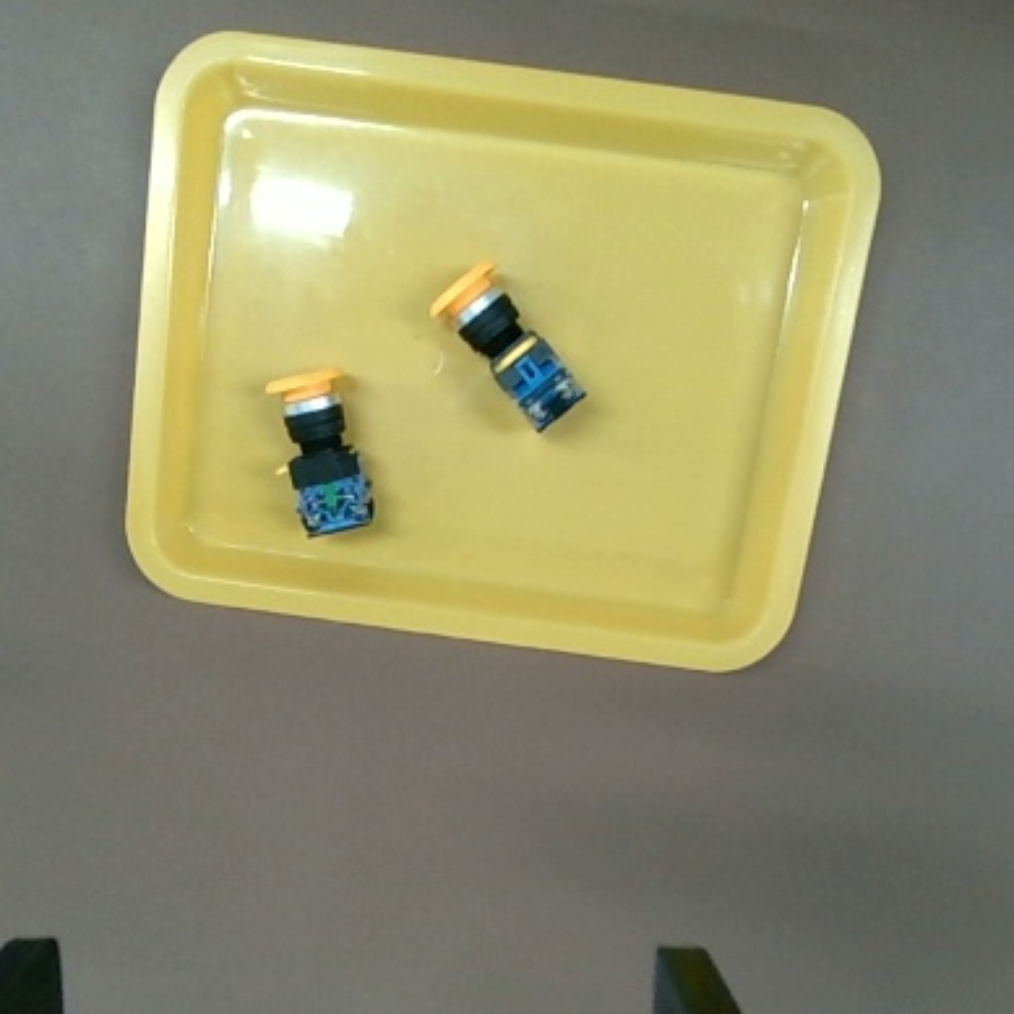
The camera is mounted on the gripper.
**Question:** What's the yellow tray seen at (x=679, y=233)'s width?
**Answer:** approximately 33.7 cm

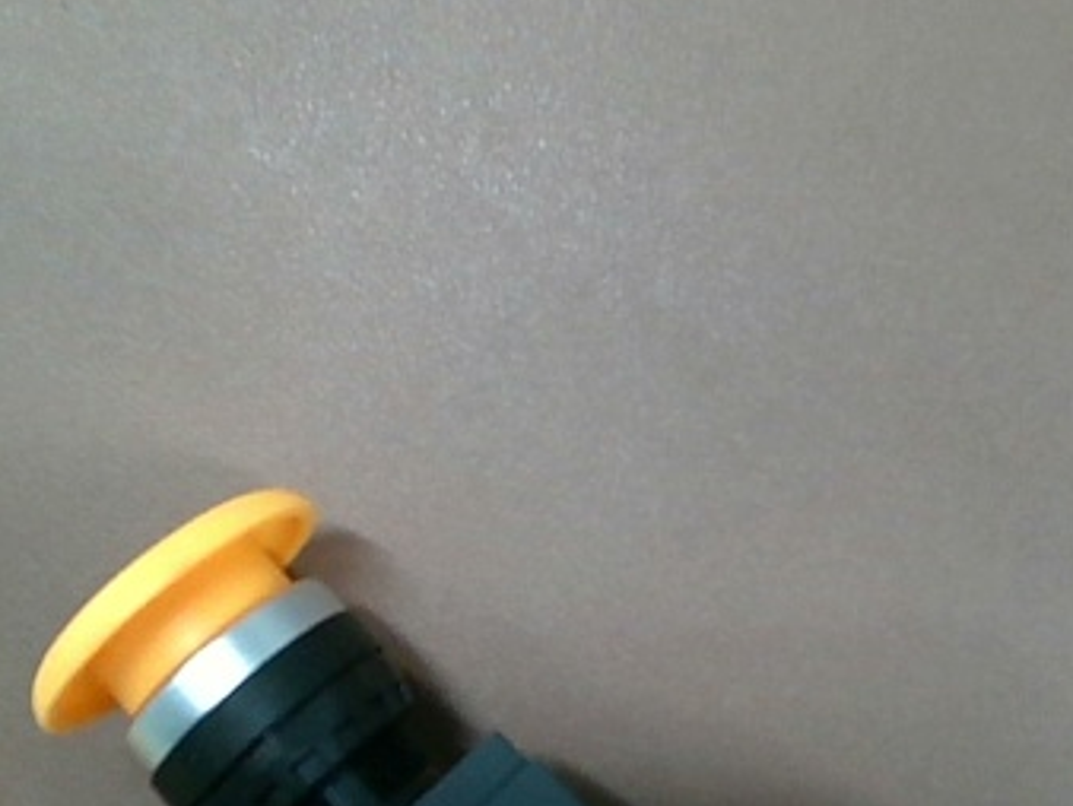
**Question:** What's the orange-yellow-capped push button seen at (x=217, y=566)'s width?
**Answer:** approximately 1.2 cm

